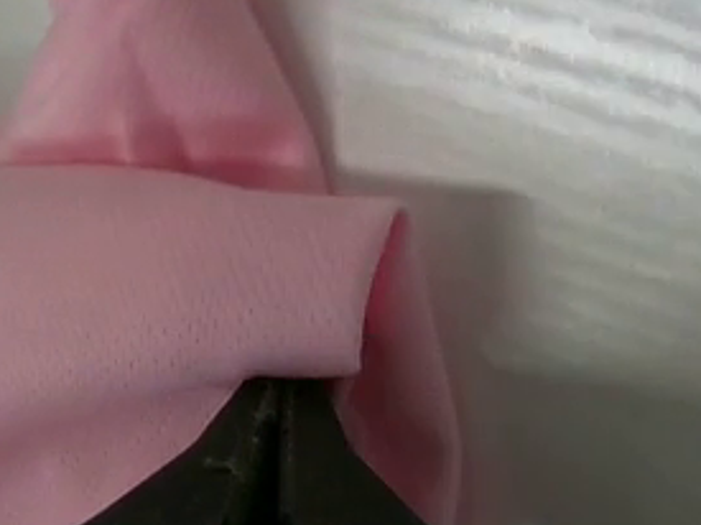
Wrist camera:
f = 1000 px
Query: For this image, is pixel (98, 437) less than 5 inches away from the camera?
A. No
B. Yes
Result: A.
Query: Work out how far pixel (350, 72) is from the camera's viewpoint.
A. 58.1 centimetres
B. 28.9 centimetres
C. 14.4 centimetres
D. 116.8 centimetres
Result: C.
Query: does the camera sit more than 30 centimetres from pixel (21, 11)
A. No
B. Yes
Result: A.
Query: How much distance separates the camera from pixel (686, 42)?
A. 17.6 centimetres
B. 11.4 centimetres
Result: B.
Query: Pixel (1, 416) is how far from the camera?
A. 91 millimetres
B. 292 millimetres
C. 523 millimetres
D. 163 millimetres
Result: D.
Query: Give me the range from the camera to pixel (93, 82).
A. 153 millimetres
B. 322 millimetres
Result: A.
